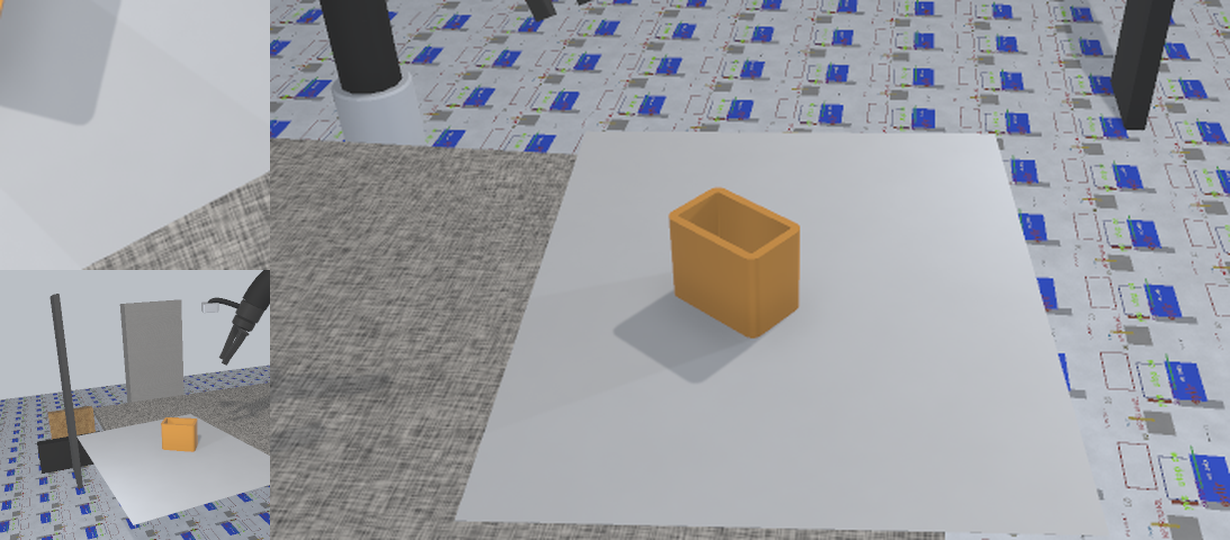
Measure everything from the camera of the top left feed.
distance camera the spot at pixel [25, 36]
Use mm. 380mm
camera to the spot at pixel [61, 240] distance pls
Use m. 0.382m
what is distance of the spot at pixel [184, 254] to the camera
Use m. 0.401m
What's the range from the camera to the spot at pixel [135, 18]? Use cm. 39.9cm
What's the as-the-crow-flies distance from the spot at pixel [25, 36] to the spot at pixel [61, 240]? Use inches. 5.0in
